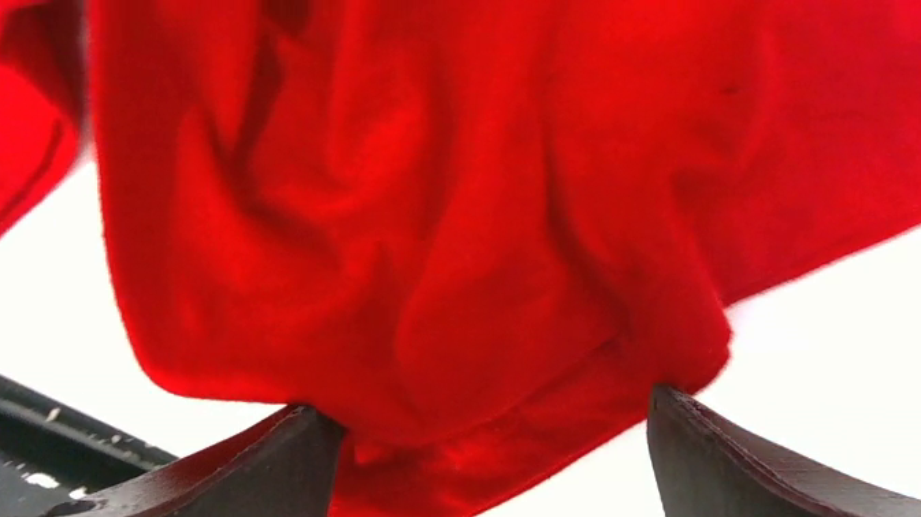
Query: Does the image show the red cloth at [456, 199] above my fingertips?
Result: yes
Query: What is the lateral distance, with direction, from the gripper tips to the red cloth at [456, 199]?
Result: left by 0.9 cm
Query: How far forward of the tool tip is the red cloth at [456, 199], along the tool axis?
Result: ~2.9 cm
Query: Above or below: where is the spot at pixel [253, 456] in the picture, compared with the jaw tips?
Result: below
